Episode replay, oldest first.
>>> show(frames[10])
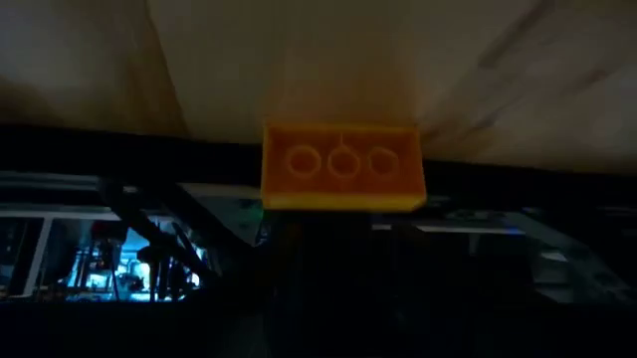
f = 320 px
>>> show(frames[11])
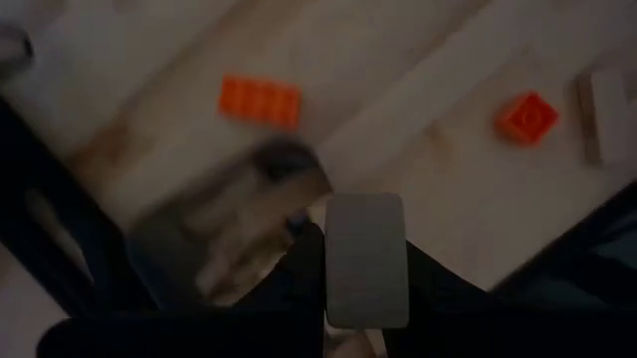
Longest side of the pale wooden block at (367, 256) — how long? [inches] I'd say 1.2 inches.
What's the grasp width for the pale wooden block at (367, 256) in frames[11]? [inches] Looks like 0.7 inches.
